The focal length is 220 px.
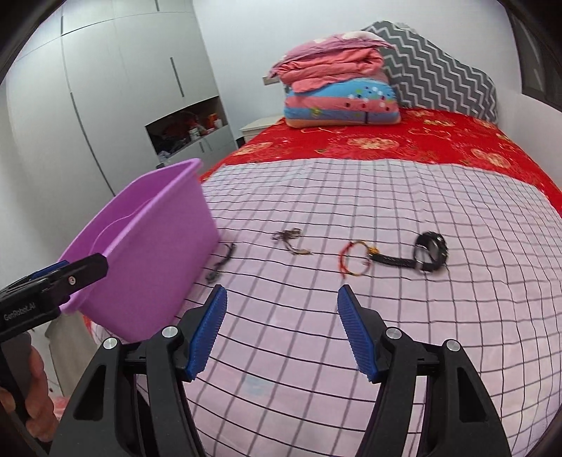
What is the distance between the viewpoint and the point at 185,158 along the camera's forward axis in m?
1.801

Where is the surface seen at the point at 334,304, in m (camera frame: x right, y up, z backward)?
(0.079, -0.096, -0.306)

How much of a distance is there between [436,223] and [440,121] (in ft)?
3.812

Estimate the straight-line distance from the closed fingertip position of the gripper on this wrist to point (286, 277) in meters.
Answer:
0.235

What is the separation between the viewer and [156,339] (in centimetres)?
6.7

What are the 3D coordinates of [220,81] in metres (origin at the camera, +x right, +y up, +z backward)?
(-0.679, 1.736, -1.839)

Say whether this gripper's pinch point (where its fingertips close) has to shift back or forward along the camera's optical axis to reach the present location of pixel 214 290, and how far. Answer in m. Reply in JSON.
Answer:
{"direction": "back", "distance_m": 0.022}

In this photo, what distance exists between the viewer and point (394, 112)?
849mm

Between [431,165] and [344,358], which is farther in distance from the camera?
[431,165]

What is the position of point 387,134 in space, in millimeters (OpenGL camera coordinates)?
(494, 491, -838)

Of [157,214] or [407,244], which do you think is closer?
[157,214]

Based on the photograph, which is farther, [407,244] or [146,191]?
[146,191]

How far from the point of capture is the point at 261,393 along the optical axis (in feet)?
0.743

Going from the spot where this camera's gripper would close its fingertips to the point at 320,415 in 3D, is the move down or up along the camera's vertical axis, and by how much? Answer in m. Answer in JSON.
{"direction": "down", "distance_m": 0.171}

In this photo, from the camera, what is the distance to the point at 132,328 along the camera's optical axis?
0.247m

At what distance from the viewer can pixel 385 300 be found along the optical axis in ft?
0.939

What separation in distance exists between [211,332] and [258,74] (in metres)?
2.318

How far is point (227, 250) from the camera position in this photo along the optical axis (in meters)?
0.446

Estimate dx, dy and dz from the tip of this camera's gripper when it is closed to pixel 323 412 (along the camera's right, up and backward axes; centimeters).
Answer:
(4.7, -16.7, -6.2)

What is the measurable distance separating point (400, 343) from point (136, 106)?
6.498 ft

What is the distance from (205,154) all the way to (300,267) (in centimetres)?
204.2

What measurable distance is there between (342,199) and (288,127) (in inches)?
36.71

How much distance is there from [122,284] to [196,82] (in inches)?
89.16

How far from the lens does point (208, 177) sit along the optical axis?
82.6 cm

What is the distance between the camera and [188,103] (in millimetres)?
1638

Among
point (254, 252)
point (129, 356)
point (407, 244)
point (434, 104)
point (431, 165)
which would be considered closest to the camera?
point (129, 356)

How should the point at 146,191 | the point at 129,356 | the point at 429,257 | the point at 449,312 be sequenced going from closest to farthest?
the point at 129,356 → the point at 449,312 → the point at 429,257 → the point at 146,191
